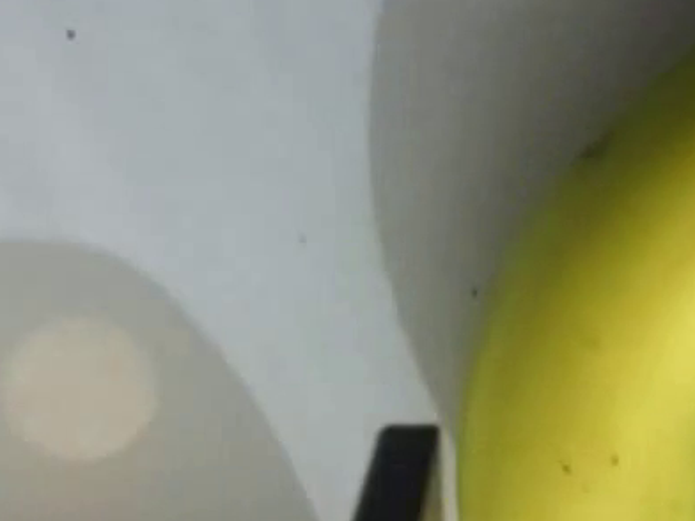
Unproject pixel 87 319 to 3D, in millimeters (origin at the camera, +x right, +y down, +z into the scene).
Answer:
(-49, 12, 263)

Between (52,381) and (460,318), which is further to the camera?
(52,381)

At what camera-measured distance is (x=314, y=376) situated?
0.827 feet

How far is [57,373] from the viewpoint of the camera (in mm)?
268

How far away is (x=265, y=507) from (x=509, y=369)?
0.251 ft

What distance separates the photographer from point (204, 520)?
0.267 meters

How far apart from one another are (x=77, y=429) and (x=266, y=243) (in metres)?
0.058

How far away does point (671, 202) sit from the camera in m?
0.191

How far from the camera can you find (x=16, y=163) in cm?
25.8

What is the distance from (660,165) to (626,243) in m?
0.013

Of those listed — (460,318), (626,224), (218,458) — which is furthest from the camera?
(218,458)

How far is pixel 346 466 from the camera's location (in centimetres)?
25.5

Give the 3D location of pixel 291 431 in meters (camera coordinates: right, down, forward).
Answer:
(-0.010, 0.034, 0.256)

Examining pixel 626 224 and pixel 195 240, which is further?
pixel 195 240

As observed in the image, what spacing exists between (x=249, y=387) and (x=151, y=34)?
6.8 centimetres

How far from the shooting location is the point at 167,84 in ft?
0.803

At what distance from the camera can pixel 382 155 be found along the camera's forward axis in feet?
0.776

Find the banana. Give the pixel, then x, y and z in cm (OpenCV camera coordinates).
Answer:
[623, 367], at (4.3, 1.7, 19.9)
